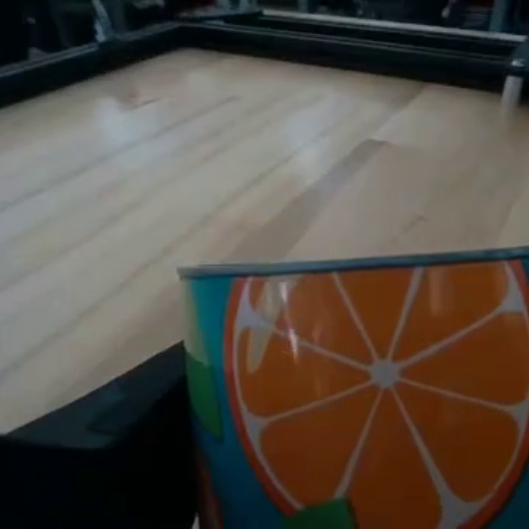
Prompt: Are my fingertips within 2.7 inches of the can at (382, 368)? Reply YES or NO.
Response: YES.

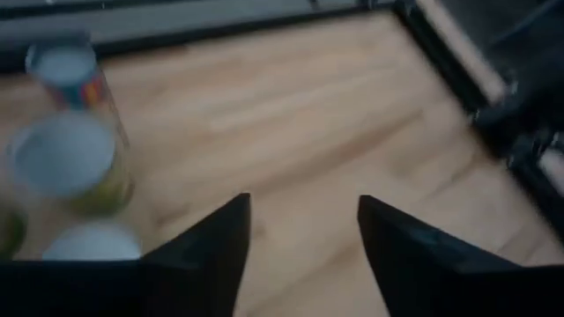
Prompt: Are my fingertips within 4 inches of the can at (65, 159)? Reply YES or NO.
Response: NO.

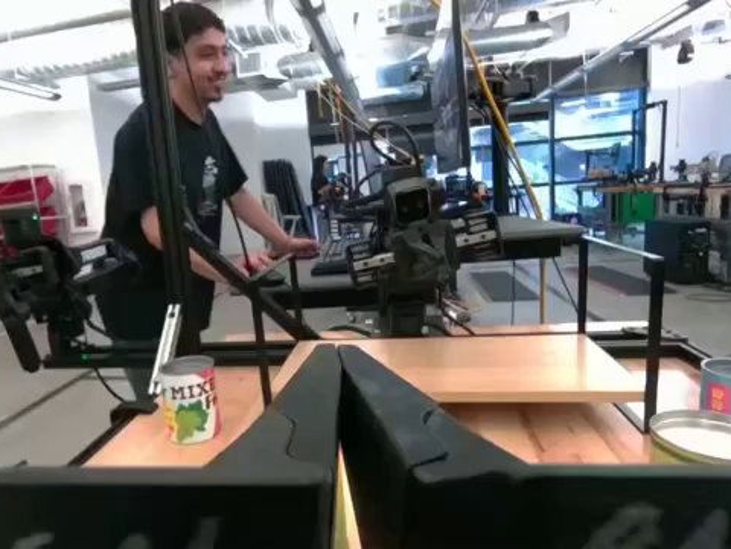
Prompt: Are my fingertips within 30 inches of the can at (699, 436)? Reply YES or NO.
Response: YES.

